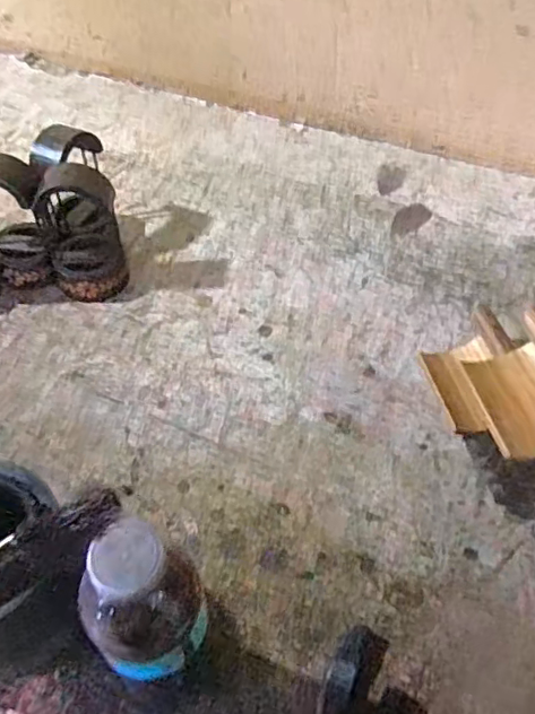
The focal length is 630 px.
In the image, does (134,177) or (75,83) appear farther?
(75,83)

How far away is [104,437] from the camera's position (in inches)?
20.06

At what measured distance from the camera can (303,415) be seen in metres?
0.522

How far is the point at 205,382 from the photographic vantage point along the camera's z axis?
1.795 feet

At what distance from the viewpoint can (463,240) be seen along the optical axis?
0.649m

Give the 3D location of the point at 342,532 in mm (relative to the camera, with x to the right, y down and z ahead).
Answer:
(53, 127, 456)

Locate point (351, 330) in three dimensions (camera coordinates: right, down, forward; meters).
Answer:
(0.076, -0.024, 0.586)

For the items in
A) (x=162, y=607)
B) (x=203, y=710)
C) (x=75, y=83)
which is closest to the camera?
(x=162, y=607)

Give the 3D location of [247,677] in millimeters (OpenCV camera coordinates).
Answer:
(-13, 201, 392)

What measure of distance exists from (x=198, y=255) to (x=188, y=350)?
0.424 feet

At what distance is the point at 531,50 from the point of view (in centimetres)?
62.9

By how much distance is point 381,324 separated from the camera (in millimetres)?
588

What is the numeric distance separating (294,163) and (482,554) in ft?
1.580

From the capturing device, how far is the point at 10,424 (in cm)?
52.0

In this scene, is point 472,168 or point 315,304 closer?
point 315,304

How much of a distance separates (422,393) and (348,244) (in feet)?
0.636

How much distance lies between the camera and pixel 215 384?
545 mm

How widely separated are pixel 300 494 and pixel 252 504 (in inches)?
1.44

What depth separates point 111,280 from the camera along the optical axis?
0.609 m

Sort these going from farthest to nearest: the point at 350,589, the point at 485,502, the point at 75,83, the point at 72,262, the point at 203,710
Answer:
the point at 75,83 → the point at 72,262 → the point at 485,502 → the point at 350,589 → the point at 203,710

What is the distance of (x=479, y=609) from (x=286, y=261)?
36.5 cm

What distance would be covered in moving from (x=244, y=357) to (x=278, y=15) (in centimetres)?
41.4

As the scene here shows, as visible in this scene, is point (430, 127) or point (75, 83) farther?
point (75, 83)
